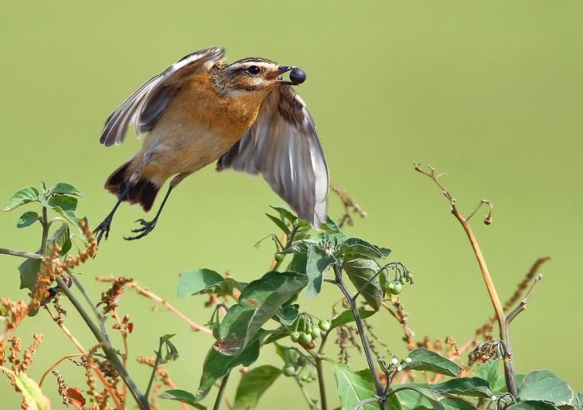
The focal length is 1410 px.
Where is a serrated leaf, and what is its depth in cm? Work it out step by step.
Position in the image: (258, 307)
Edge pixels: (221, 351), (295, 272)
Size in the image = √((295 − 221)² + (351 − 272)²) = 108 px
True size ≈ 4.6 cm
Depth = focal length × true size ÷ size in the image = 1410 × 4.6 ÷ 108 = 60.1 cm
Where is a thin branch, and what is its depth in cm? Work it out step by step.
Position in the image: (485, 277)
Edge pixels: (431, 167), (517, 392)
Size in the image = √((517 − 431)² + (392 − 167)²) = 241 px
True size ≈ 10.2 cm
Depth = focal length × true size ÷ size in the image = 1410 × 10.2 ÷ 241 = 59.7 cm
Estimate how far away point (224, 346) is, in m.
0.607
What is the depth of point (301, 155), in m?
0.884
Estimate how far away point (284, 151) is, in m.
0.891
